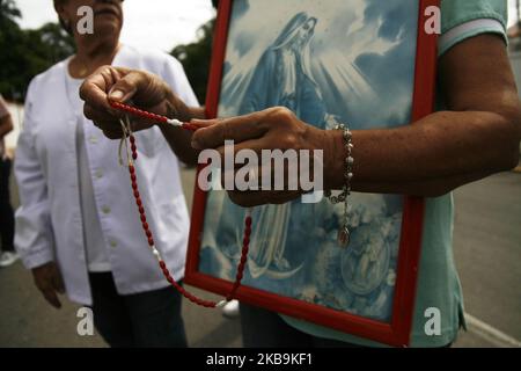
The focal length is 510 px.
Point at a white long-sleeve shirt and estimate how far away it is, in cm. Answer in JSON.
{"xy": [108, 181], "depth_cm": 129.6}
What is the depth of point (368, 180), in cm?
76.2
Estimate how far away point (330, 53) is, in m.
0.917
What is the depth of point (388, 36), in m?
0.860
